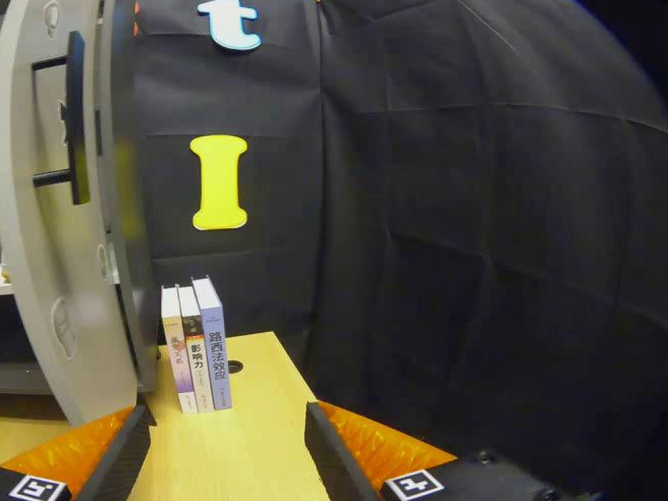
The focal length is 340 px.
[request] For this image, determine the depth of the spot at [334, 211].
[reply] 1.085 m
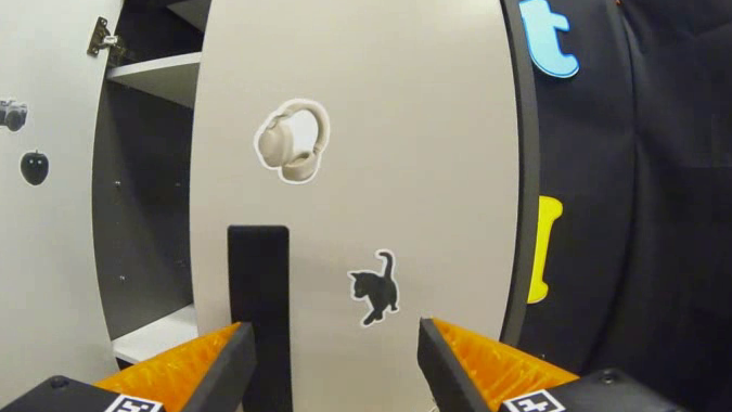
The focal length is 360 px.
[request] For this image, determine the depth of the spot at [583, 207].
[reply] 0.801 m
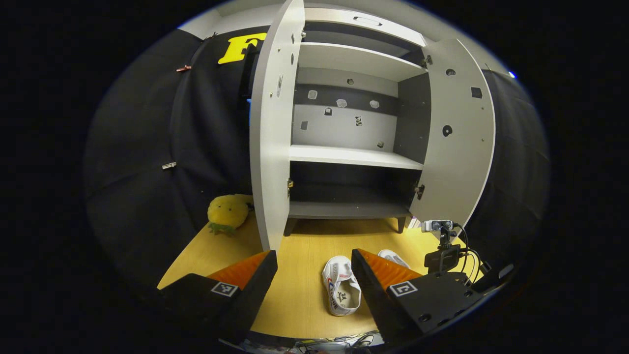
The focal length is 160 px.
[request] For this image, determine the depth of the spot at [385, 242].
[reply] 0.510 m
